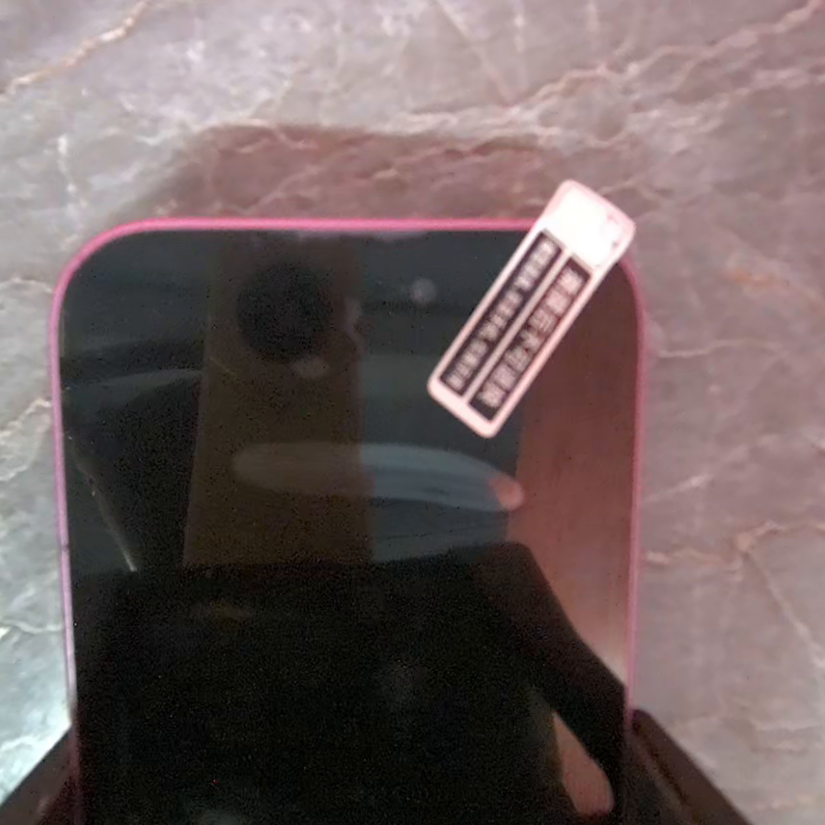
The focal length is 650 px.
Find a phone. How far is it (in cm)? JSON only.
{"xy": [351, 576], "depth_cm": 8.3}
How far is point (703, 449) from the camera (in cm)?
9.4
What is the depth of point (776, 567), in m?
0.095
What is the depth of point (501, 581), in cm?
8.4
